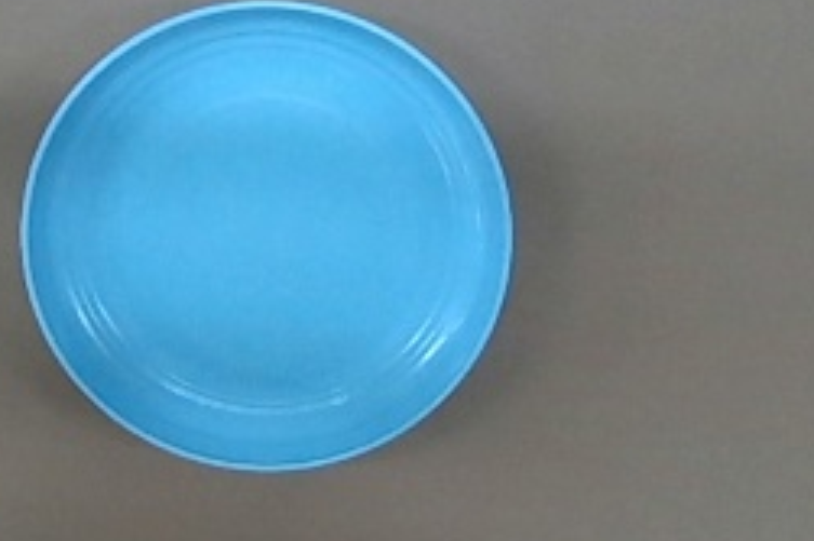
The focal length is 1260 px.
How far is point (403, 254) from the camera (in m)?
0.526
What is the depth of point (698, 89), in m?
0.512
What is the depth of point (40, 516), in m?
0.568
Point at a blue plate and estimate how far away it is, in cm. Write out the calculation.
Position in the image: (267, 238)
Edges: (24, 234), (510, 234)
Size in pixels = 510 − 24 = 486 px
Real size ≈ 19.7 cm
Distance = focal length × real size / size in pixels = 1260 × 19.7 / 486 = 51.1 cm
